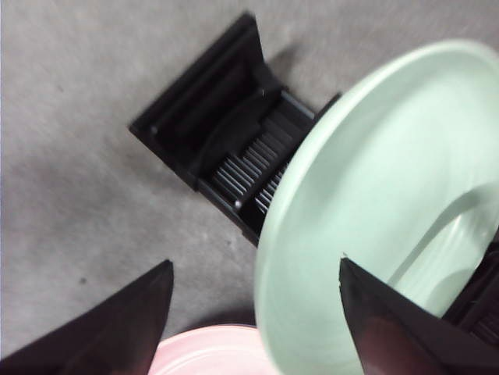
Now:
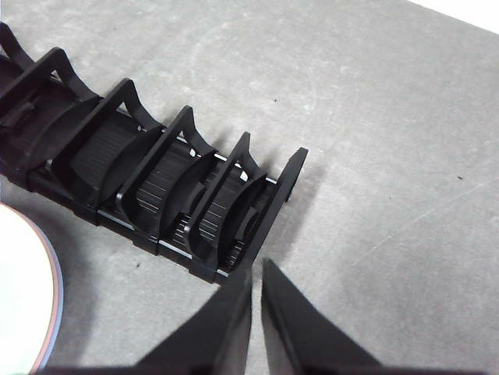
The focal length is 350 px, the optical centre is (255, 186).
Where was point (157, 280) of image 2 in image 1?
out of view
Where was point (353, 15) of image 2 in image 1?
out of view
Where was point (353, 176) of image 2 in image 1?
out of view
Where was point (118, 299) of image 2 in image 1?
out of view
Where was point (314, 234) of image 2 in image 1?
out of view
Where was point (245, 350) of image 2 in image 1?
on the gripper
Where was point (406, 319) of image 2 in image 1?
out of view
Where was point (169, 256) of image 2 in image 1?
out of view
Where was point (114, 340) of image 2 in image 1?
out of view
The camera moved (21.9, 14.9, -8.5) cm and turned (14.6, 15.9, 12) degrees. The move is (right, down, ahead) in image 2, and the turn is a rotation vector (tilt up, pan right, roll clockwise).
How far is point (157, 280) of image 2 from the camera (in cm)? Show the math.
In image 1: out of view, so can't triangulate
Depth by eye ~ 30.5 cm
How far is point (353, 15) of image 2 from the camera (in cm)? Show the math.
In image 1: out of view, so can't triangulate
Depth by eye ~ 51.3 cm
